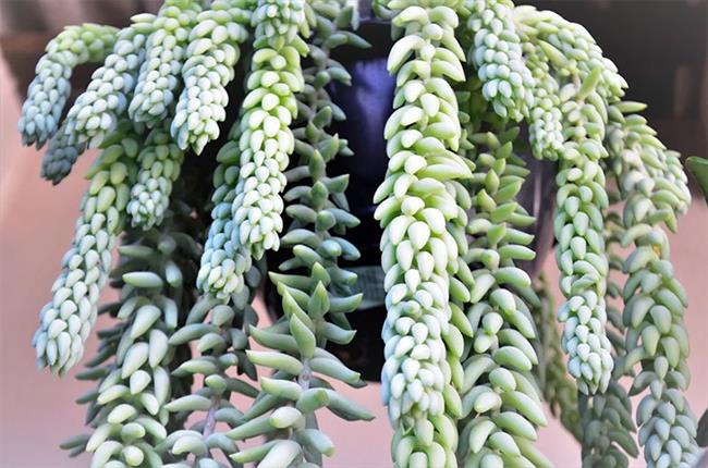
The z-distance from the camera to the dark pot is 50.1 centimeters.
In camera coordinates, pixel (477, 374) has a depth of 42.2 centimeters.
Looking through the camera, pixel (436, 242) is about 40.4 centimeters away.
The distance between the lens and pixel (667, 354) is 44.8 centimeters.
